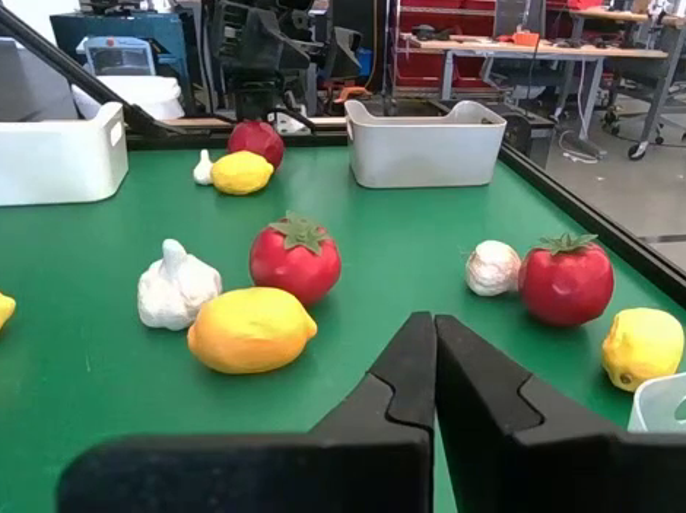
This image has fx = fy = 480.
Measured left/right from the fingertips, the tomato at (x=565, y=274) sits 11.4 cm right.
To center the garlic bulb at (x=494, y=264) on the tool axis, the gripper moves 7.3 cm right and 8.6 cm down.
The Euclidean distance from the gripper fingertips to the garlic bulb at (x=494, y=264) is 28.0 cm.
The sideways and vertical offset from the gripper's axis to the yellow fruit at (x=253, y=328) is 9.3 cm left and 8.9 cm down.
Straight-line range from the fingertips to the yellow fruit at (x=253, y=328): 20.3 cm.
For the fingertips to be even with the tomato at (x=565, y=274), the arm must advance 21.1 cm.
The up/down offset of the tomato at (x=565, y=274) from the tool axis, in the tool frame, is 7.5 cm down.
